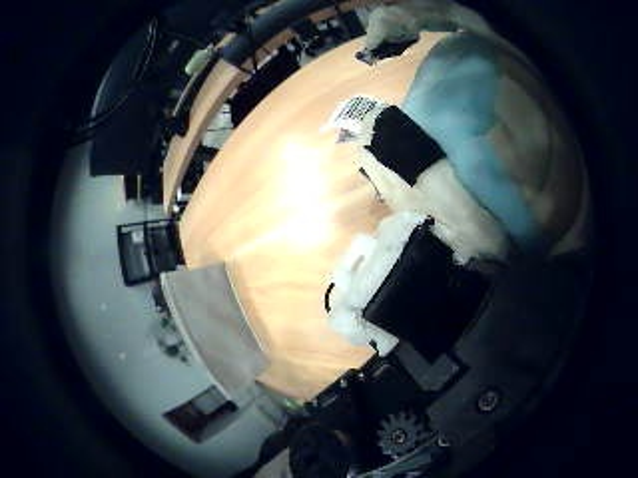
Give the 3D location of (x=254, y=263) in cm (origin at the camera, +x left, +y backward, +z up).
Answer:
(12.5, -28.6, -5.8)

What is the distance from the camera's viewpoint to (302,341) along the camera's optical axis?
0.26 metres

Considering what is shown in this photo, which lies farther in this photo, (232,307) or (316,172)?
(232,307)

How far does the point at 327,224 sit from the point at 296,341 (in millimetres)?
248

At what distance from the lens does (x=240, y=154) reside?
0.882 ft

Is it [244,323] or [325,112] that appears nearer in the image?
[325,112]

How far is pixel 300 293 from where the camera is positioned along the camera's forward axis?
0.24m

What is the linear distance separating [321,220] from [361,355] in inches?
8.91

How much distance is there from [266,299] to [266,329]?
95mm

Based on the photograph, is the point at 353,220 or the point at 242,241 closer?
the point at 353,220

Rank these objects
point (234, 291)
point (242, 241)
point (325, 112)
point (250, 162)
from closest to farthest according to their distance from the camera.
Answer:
point (325, 112)
point (250, 162)
point (242, 241)
point (234, 291)

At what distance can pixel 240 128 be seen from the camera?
0.863ft

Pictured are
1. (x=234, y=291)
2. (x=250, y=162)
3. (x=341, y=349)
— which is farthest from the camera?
(x=234, y=291)

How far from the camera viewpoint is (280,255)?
0.25m

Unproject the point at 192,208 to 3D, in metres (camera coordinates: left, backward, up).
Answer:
(0.449, -0.441, 0.098)

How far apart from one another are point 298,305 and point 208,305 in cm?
21.2

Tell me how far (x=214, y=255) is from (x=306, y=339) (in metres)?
0.34

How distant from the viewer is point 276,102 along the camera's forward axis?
0.21m

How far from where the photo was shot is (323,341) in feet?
0.75

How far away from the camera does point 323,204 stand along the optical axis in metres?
0.20

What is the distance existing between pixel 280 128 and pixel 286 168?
0.08 m

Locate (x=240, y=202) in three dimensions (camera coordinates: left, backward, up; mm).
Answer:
(155, -283, 67)

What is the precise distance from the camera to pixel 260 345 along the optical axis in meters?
0.33
